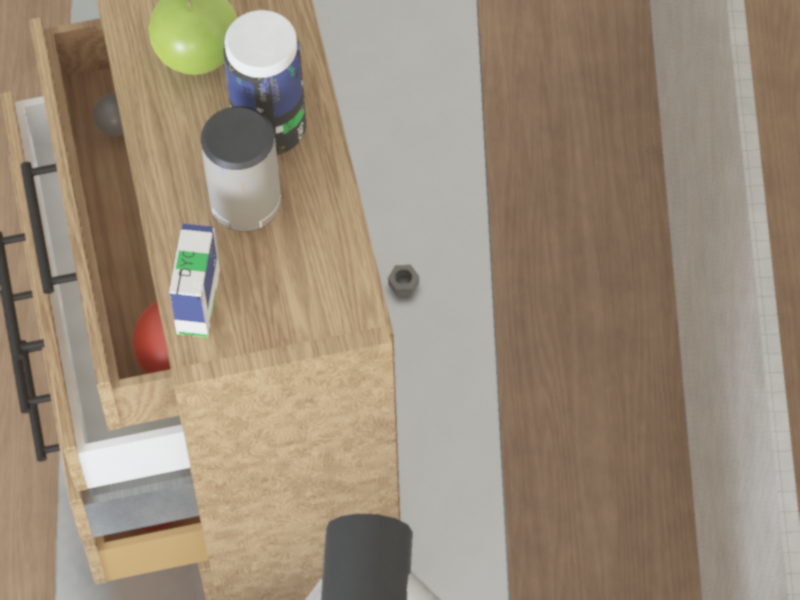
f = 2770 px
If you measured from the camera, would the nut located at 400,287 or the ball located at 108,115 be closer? the ball
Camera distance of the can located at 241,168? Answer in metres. 2.46 meters
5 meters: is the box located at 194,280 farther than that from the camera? no
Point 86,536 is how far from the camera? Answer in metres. 2.81 meters
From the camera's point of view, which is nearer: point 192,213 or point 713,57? point 192,213
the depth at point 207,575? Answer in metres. 2.97 meters
